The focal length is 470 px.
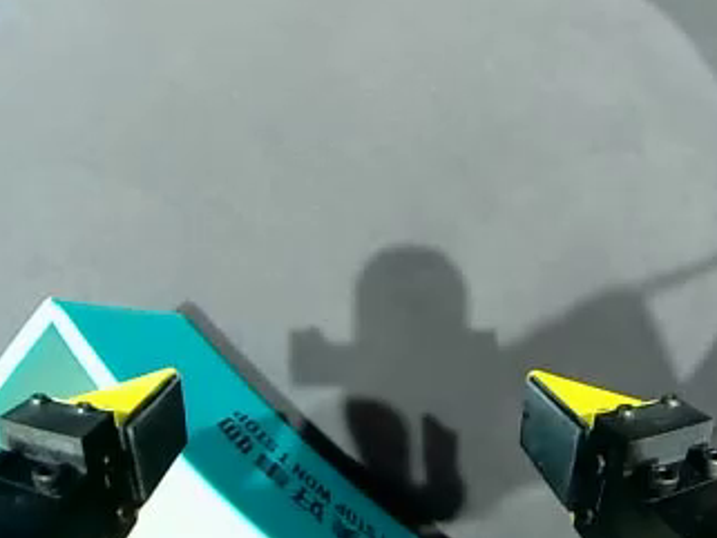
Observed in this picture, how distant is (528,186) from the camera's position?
1.001 feet

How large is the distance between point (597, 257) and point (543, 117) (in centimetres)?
10.8

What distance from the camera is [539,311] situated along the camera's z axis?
0.29 metres

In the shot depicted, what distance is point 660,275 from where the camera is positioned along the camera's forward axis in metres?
0.29

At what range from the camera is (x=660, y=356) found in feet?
0.94

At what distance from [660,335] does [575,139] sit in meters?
0.16

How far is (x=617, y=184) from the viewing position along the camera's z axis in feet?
0.99

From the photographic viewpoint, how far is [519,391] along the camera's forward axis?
0.29 meters

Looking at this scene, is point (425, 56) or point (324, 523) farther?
point (425, 56)

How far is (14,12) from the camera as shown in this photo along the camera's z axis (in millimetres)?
348

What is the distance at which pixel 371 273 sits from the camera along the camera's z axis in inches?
11.91

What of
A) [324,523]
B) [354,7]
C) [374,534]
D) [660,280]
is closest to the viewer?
[324,523]

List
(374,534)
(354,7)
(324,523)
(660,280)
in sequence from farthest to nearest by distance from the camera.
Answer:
(354,7) → (660,280) → (374,534) → (324,523)

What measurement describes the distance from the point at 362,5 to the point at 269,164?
0.15 meters

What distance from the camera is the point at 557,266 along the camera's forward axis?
0.30 meters

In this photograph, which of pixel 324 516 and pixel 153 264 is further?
pixel 153 264

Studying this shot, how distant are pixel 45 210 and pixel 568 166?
1.316ft

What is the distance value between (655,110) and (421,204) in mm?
211

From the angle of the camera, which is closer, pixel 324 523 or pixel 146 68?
pixel 324 523

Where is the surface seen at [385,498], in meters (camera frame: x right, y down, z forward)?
(0.016, 0.152, 0.285)

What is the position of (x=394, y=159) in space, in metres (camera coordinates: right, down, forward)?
(0.024, -0.073, 0.311)

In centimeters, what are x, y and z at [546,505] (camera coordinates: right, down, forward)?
(12.5, 16.7, 27.9)

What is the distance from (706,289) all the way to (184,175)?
399 millimetres
